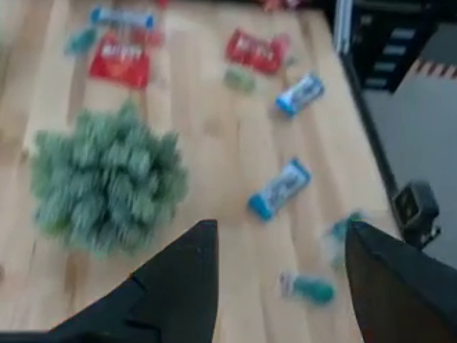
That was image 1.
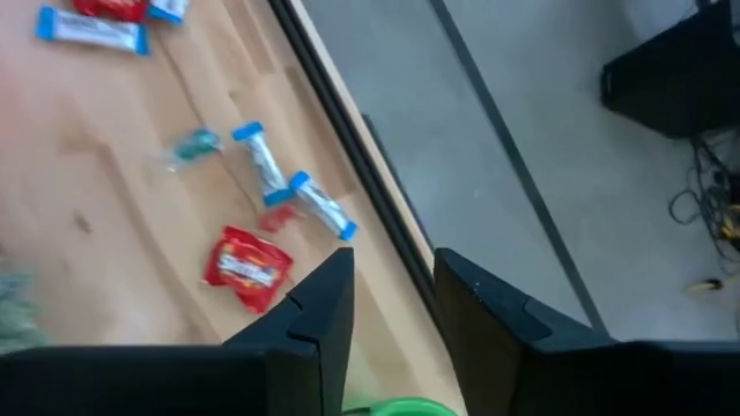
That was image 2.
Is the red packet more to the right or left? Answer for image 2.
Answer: left
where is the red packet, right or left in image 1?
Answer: left
